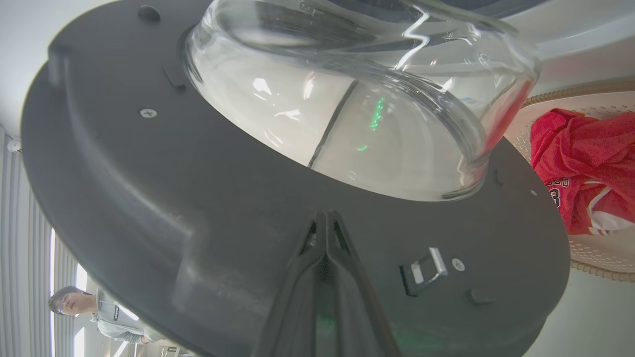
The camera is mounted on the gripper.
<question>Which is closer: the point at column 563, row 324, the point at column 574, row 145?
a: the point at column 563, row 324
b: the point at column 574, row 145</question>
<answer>b</answer>
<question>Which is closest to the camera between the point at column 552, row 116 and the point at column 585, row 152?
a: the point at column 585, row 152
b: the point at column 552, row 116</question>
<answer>a</answer>
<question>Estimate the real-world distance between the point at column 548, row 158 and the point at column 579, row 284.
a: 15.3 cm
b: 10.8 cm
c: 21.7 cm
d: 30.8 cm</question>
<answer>c</answer>
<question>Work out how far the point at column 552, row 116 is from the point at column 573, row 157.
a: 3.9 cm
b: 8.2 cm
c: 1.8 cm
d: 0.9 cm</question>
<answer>b</answer>
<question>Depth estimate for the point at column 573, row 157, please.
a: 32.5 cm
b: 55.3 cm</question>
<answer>a</answer>
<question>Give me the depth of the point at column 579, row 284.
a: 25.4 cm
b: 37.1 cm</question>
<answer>b</answer>
